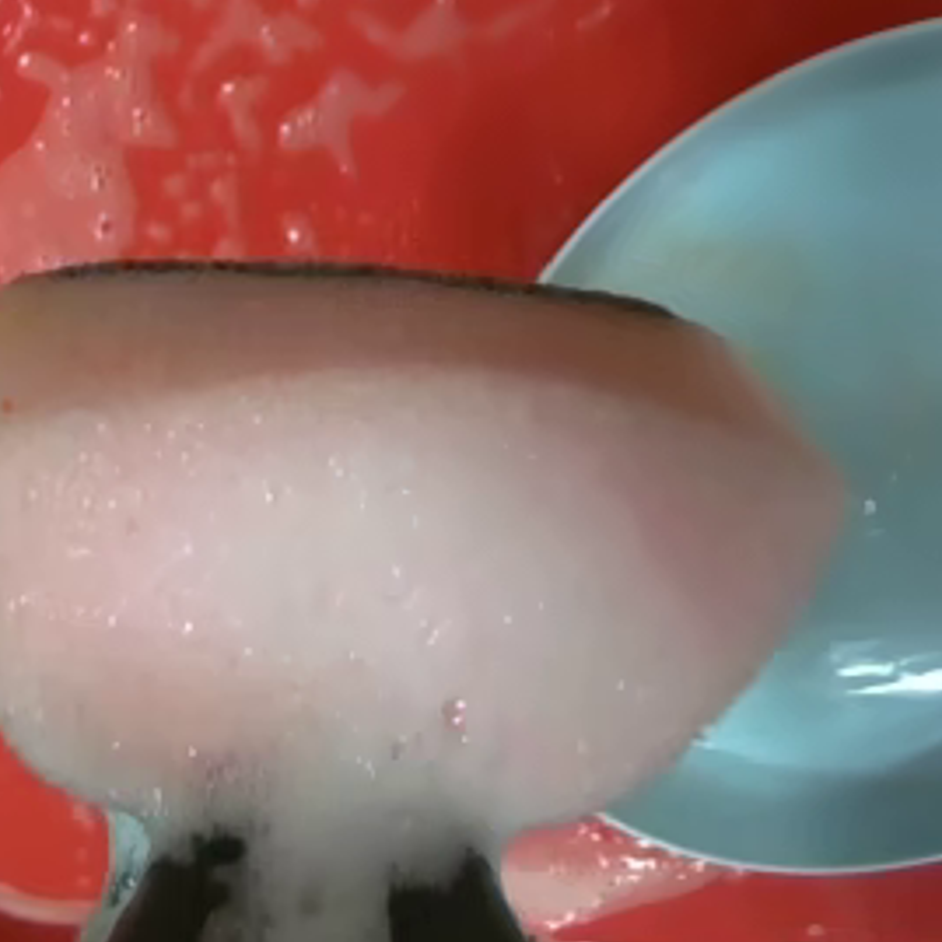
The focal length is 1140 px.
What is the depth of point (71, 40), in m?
0.195
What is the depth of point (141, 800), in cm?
7.6
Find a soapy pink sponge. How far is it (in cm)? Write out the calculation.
Location: (362, 558)
Endpoints: (360, 813), (390, 275)
Apparent size = sqrt((390 - 360)^2 + (813 - 275)^2) = 539 px
Actual size ≈ 3.8 cm
Distance = focal length * actual size / apparent size = 1140 * 3.8 / 539 = 8.0 cm
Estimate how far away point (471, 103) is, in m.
0.202
